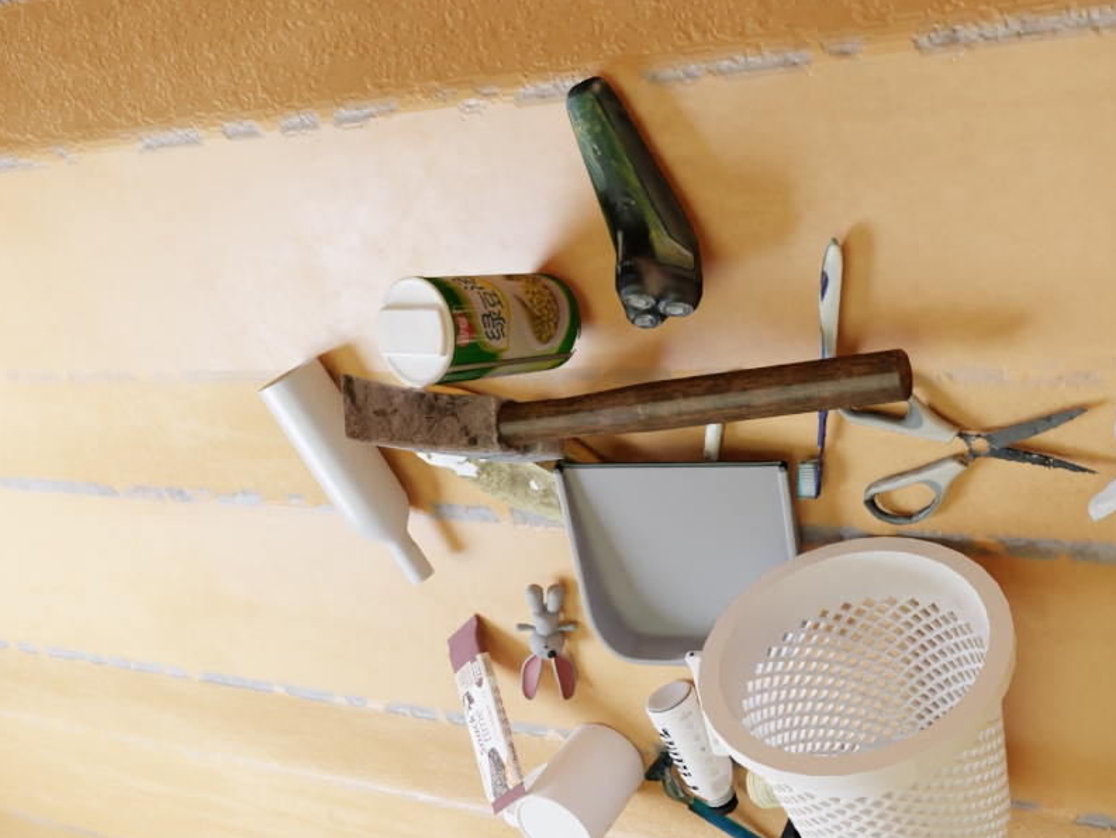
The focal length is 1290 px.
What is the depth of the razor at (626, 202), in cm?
77.3
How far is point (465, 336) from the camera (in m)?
0.79
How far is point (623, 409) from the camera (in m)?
0.74
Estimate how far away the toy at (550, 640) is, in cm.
104.3
